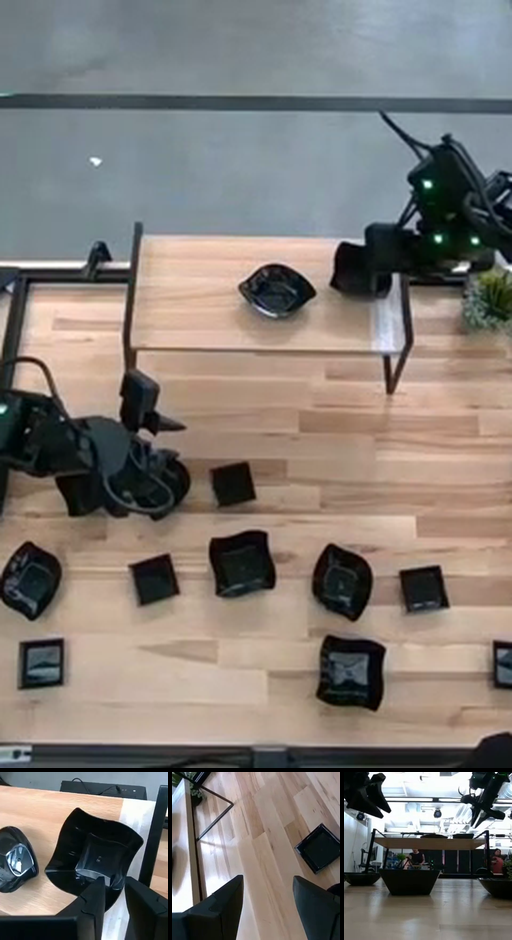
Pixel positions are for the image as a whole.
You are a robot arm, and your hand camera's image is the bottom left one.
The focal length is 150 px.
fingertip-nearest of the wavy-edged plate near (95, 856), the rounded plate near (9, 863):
The wavy-edged plate
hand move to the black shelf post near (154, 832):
Right 38 millimetres, up 26 millimetres, forward 43 millimetres
